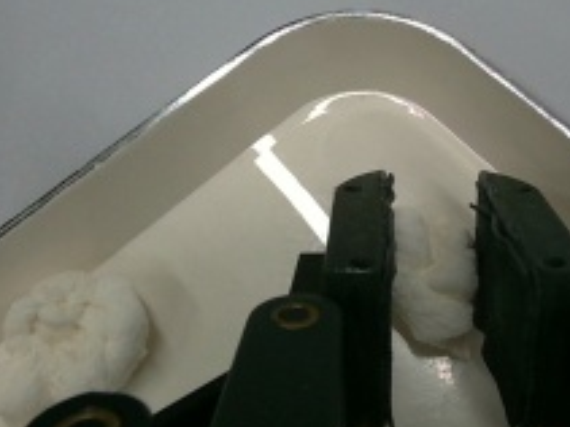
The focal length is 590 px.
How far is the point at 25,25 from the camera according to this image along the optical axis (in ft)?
0.500

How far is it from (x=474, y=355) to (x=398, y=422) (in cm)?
1.8

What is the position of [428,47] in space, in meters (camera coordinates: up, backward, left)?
(0.033, -0.111, -0.028)

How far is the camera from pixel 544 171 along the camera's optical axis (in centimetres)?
10.4

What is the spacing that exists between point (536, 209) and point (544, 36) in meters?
0.067

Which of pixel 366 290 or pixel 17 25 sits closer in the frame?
pixel 366 290

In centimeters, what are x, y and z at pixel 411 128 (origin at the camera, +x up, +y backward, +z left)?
(1.8, -12.1, -2.7)

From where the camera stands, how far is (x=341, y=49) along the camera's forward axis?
11.8cm

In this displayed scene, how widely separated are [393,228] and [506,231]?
0.017m

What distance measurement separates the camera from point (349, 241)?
0.255 feet

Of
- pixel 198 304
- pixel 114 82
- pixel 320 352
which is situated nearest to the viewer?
pixel 320 352

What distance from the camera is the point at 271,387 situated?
0.197 ft

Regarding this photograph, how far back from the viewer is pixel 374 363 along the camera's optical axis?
0.244ft

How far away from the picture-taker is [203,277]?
117 mm

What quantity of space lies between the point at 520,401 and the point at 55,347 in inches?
3.00

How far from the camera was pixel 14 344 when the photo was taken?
0.109 metres

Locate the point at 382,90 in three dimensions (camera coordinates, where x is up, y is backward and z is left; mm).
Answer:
(26, -123, -21)

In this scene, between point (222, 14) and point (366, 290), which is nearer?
point (366, 290)

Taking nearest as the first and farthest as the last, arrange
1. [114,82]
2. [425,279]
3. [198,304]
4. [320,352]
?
1. [320,352]
2. [425,279]
3. [198,304]
4. [114,82]

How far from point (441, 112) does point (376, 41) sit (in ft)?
0.064

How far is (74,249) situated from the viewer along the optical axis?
0.116 metres

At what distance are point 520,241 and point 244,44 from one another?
0.292ft
